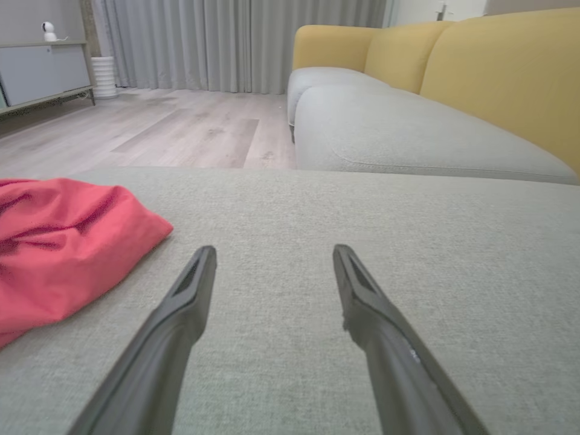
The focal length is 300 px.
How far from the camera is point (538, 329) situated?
0.621ft

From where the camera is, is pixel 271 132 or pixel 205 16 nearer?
pixel 271 132

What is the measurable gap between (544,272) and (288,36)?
3655mm

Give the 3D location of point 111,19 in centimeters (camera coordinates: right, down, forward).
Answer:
(-193.0, -215.7, 310.4)

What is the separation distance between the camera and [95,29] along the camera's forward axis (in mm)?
2628

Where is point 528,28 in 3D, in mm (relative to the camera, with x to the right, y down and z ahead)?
(701, -558, 890)

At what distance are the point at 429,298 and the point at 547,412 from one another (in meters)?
0.082

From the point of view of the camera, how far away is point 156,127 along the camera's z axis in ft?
6.503

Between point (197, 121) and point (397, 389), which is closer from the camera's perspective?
point (397, 389)

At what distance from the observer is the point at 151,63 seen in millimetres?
3339

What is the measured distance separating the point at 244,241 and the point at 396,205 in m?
0.171

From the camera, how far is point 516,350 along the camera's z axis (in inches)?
6.93

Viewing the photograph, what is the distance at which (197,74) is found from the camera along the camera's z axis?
11.216ft

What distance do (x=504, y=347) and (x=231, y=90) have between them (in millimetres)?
3768

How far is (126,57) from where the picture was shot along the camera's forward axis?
3292 millimetres

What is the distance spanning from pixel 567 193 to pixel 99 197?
0.542 metres

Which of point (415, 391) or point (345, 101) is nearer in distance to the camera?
point (415, 391)

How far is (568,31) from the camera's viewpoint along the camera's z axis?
756 millimetres

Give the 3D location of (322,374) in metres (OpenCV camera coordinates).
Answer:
(0.018, 0.086, 0.158)

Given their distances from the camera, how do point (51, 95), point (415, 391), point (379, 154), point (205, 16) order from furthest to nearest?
point (205, 16) > point (51, 95) > point (379, 154) > point (415, 391)

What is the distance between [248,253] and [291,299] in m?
0.059

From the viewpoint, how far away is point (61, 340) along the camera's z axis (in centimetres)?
16.3

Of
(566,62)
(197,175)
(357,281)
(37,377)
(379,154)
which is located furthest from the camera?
(566,62)
